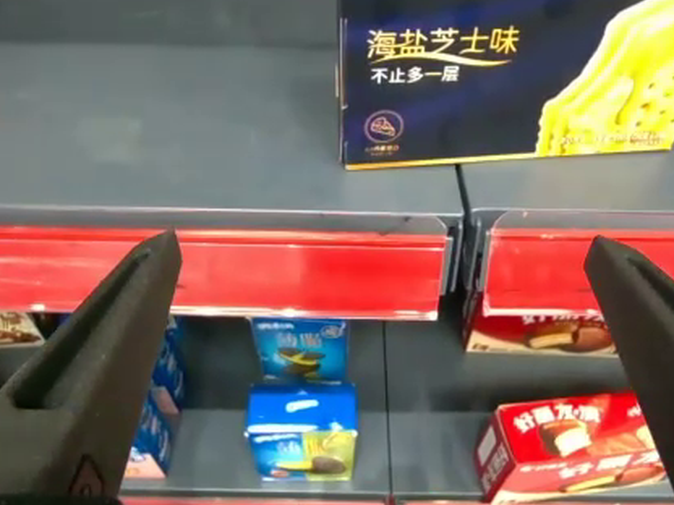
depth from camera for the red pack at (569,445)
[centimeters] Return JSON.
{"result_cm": 45.8}
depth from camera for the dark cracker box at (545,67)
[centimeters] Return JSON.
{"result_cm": 21.8}
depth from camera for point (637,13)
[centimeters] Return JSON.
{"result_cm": 20.5}
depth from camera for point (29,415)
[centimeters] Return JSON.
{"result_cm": 7.4}
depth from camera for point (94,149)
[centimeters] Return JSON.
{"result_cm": 25.8}
